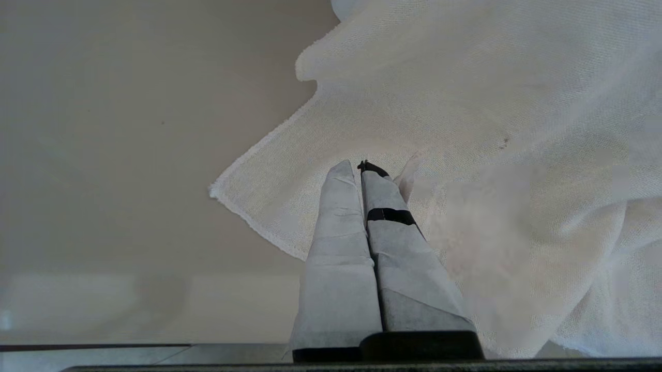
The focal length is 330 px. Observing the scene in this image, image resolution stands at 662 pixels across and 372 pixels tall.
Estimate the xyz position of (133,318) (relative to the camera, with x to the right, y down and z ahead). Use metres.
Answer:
(-0.130, 0.085, 0.215)

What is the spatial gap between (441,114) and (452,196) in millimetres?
45

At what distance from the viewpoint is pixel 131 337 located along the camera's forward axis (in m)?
0.22

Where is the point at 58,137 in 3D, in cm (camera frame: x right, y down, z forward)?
(-17.3, -3.2, 20.7)

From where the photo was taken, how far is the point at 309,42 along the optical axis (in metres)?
0.20

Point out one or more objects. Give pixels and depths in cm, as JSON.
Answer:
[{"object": "white cloth", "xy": [466, 103], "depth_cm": 16.7}]

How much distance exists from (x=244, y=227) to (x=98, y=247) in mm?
98

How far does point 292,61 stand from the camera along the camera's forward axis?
7.73 inches

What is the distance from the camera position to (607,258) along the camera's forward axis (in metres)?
0.16

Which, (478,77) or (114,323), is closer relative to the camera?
(478,77)

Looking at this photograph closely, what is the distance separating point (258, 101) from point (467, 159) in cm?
12.4

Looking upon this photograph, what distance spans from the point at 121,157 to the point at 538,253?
24.6cm

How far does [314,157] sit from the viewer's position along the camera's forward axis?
19.6 centimetres

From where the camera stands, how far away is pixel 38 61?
20.2 centimetres

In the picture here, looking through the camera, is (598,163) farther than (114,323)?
No

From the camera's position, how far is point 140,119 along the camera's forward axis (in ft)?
0.67

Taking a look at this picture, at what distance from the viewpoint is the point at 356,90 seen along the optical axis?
185 mm
